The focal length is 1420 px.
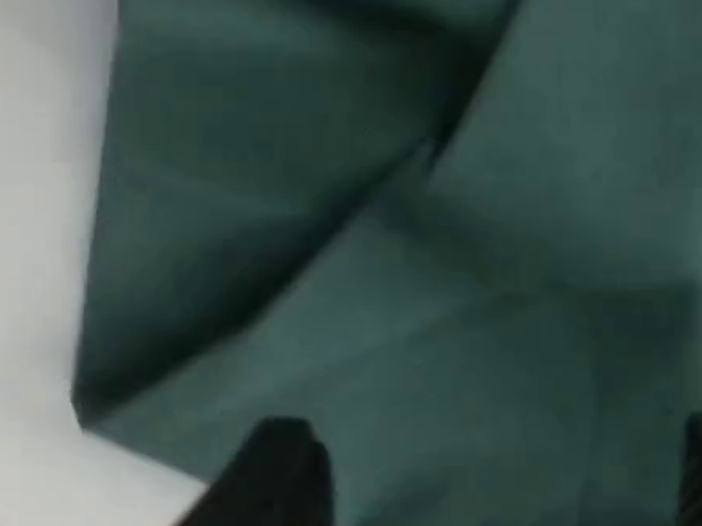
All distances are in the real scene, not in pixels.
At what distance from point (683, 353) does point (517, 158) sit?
0.05 m

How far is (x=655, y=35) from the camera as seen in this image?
9.30 inches

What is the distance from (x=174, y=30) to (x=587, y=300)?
0.09 metres

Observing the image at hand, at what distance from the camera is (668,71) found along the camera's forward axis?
0.778 feet

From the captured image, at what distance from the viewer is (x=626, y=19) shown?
23.5cm

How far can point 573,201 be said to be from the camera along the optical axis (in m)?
0.24

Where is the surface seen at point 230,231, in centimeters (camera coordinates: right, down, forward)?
(-2.0, -0.5, 24.3)

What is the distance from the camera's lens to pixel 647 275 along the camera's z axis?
24.8 centimetres

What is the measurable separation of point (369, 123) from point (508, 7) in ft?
0.10

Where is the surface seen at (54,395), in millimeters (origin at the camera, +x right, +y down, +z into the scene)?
(-51, 23, 254)

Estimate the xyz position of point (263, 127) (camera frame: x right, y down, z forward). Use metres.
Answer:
(-0.014, -0.023, 0.237)

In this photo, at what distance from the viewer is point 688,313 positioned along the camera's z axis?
25.1cm

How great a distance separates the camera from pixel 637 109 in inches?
9.35

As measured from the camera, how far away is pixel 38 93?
237 millimetres

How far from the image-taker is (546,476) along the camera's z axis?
0.864ft

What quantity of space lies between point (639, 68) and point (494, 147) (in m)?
0.03

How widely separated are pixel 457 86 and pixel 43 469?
3.89 inches
